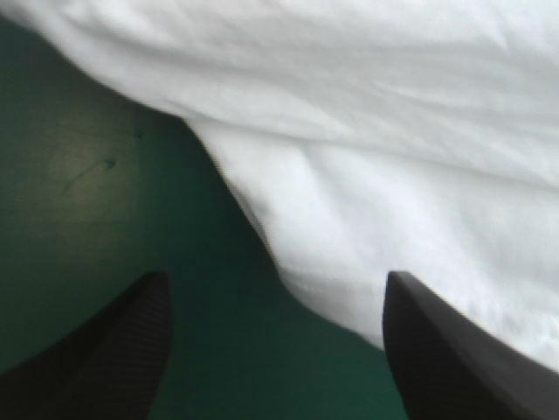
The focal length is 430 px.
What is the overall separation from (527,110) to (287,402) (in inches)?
5.09

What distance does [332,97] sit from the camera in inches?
4.71

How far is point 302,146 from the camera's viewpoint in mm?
139

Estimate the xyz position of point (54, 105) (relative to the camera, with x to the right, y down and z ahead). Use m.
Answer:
(-0.071, -0.027, 0.141)

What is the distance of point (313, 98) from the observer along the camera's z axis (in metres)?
0.12

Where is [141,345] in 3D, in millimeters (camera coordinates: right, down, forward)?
(-30, 35, 97)

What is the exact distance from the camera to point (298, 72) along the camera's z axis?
0.361 feet

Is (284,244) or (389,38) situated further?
(284,244)

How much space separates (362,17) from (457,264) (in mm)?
92

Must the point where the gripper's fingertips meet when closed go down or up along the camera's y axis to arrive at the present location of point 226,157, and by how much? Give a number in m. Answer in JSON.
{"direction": "up", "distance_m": 0.042}

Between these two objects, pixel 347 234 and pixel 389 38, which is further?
pixel 347 234

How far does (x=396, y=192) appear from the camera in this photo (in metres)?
0.14

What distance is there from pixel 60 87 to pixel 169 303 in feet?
0.26

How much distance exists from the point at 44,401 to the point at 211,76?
0.263ft

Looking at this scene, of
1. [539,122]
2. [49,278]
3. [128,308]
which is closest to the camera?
[128,308]

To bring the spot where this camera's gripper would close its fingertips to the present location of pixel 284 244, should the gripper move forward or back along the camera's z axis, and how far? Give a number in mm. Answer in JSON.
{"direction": "forward", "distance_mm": 25}

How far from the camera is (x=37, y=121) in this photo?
0.14 metres

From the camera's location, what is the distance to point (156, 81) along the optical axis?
0.374ft

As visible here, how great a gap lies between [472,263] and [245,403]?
98 millimetres

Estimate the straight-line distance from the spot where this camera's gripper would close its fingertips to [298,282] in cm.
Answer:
3.0

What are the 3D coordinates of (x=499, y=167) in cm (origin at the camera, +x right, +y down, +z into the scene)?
(6.8, -0.6, 13.2)

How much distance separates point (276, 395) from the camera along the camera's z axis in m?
0.17

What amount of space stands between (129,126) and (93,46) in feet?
0.13

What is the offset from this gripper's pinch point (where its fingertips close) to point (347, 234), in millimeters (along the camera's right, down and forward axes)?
(22, -16, 26)

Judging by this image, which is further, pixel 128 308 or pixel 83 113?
pixel 83 113

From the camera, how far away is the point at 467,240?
145 mm

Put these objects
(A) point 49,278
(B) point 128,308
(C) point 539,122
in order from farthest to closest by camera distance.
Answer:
(A) point 49,278 > (C) point 539,122 > (B) point 128,308
